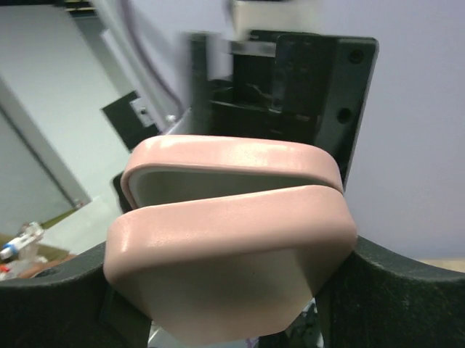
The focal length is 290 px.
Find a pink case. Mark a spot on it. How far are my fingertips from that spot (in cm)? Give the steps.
Where the fingertips would meet: at (235, 208), depth ~ 15.0 cm
Pink case: at (240, 228), depth ~ 6.8 cm
Ahead = object depth - fingertip depth = 6.8 - 15.0 = -8.2 cm
Right of the fingertips ~ 0.2 cm
Down from the fingertips ~ -0.4 cm
Total distance = sqrt(ahead**2 + right**2 + down**2) = sqrt((-8.2)**2 + 0.2**2 + (-0.4)**2) = 8.2 cm
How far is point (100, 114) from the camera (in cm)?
231.4
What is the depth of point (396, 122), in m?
0.500
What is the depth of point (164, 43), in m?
0.631
